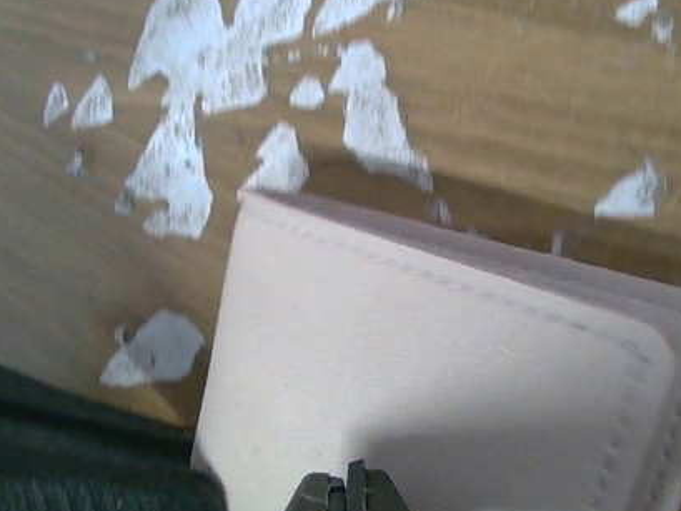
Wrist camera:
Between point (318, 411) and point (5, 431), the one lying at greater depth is point (5, 431).
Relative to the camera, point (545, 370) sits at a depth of 3.3 inches.
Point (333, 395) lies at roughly 4.0 inches from the camera.
